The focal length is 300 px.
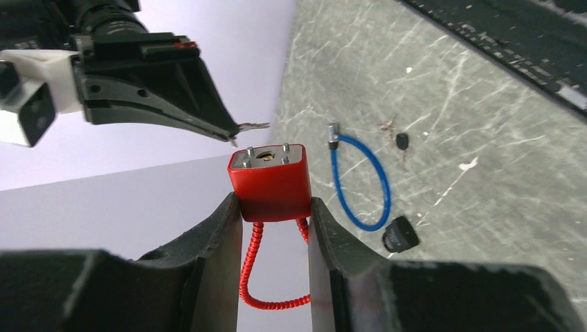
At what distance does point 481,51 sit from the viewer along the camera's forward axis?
37.4cm

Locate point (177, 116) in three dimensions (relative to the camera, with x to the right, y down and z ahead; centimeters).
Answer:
(-10.0, -4.4, 25.8)

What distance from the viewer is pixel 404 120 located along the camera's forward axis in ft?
1.670

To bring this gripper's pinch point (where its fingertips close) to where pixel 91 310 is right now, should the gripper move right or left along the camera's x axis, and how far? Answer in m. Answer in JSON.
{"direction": "left", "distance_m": 0.020}

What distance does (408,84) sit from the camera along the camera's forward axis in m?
0.487

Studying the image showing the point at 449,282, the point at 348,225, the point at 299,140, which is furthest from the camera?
the point at 299,140

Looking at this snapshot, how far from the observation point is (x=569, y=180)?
0.317 m

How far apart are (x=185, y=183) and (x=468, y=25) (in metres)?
0.902

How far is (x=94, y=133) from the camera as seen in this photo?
85.2 centimetres

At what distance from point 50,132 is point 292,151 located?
3.086 feet

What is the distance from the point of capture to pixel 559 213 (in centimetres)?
33.0

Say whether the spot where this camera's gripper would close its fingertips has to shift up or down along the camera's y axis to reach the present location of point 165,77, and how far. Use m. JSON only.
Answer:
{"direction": "up", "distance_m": 0.095}

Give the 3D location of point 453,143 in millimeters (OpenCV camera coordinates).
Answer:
(234, -36, 432)

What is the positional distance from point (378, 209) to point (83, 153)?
2.809 feet

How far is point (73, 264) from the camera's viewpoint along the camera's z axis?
35 millimetres

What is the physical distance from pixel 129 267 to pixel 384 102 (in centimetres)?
55.4

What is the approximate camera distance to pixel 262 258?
89.4 centimetres

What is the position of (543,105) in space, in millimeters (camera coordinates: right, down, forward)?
(276, -69, 325)

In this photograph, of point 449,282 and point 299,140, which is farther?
point 299,140

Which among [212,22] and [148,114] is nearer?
[148,114]

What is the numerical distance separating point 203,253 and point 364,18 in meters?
0.583

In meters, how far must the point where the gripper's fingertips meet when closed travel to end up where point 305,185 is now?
0.025

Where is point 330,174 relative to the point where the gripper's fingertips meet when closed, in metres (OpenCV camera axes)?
(0.102, 0.000, 0.612)

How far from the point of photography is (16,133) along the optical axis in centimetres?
21.0

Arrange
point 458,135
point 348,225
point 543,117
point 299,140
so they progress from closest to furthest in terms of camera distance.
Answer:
point 543,117 → point 458,135 → point 348,225 → point 299,140

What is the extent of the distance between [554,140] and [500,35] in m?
0.136

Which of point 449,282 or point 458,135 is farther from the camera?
point 458,135
